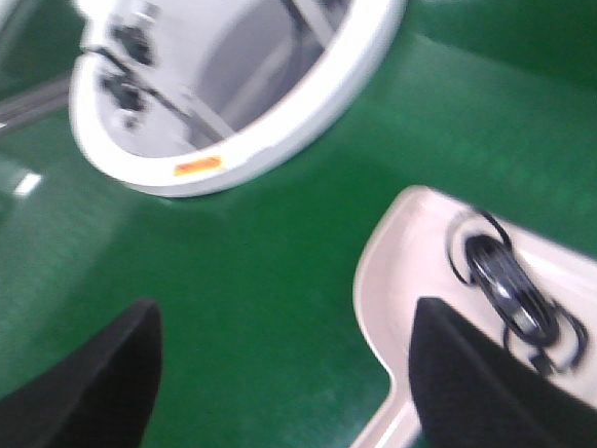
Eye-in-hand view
Does the dustpan at pixel (415,268) sit beyond the 100 centimetres mark from the camera? Reply YES or NO.
NO

Give me the range from the camera to point (104,189). Round it. Tell me briefly.
I'd estimate 76 centimetres.

In this image, which is closer: point (543,437) or point (31,83)? Tell me briefly.
Point (543,437).

Camera-to-point (1,421) range? Round it. Tell me briefly.
Roughly 7 centimetres from the viewpoint.

From the camera's point of view, which is nearer: point (61,430) or point (451,78)? Tell me briefly.
Point (61,430) sits closer.

Can you tell how far point (333,183) is from the camera? Round it. Tell me briefly.
Approximately 56 centimetres.

